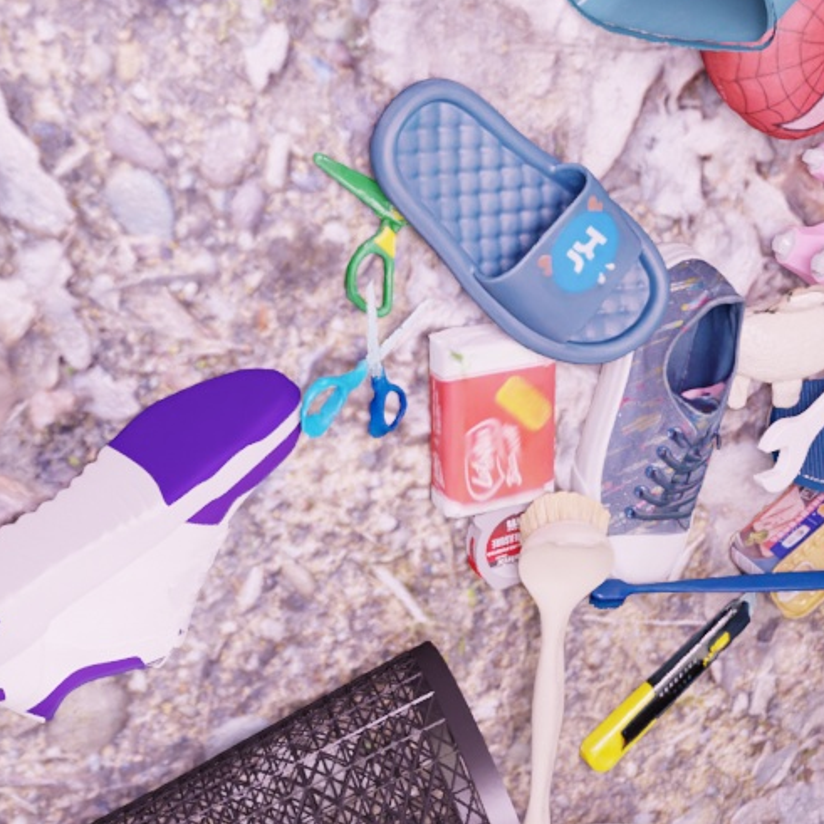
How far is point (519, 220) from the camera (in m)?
0.846
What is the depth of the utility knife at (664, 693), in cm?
110.2
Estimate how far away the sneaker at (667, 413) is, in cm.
97.6
